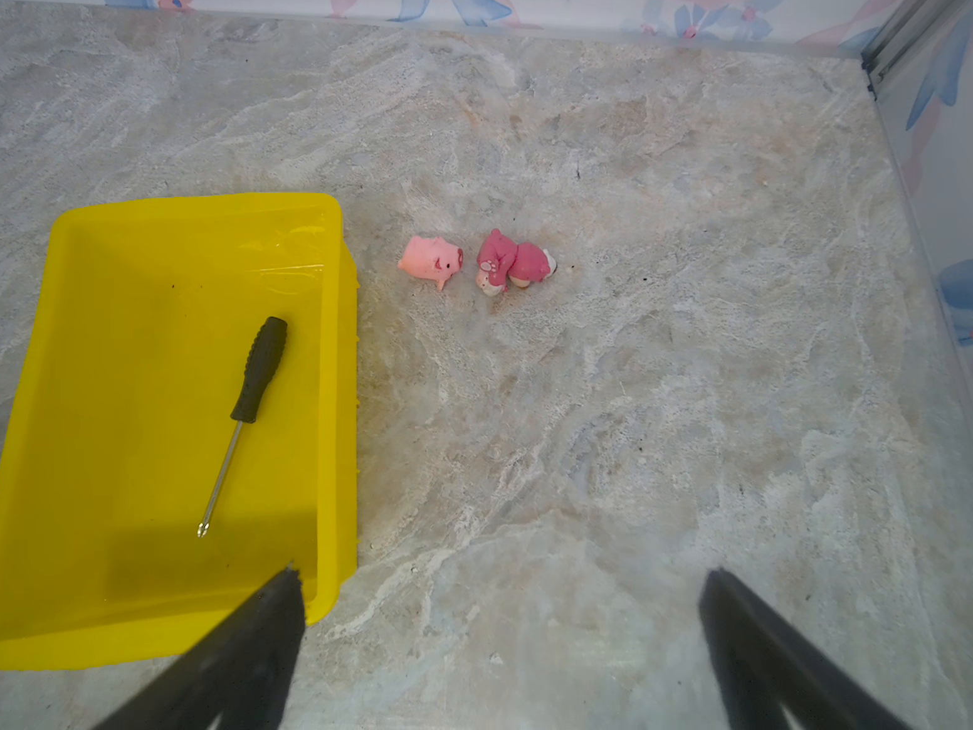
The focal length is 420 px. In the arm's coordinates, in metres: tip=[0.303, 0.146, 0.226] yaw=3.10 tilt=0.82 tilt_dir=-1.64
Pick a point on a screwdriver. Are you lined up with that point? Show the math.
Screwdriver: at (269, 339)
Spot straight below the gripper: (491, 541)
Offset right in the image ≈ -0.162 m
Offset up in the image ≈ 0.129 m
Image right, in the arm's axes = (cos(yaw), sin(yaw)) = (cos(3.10), sin(3.10)) = (-0.999, 0.042)
Image up, in the arm's axes = (-sin(yaw), cos(yaw)) = (-0.042, -0.999)
Move = offset right · image right + offset up · image up = -0.162 · (-0.999, 0.042) + 0.129 · (-0.042, -0.999) = (0.156, -0.136) m
Goal = tip + move = (0.303, 0.146) + (0.156, -0.136) = (0.459, 0.010) m
Length of the move = √(0.156² + (-0.136)²) = 0.207 m
Lined up (within 0.02 m)? 0.207 ≥ 0.02, so no
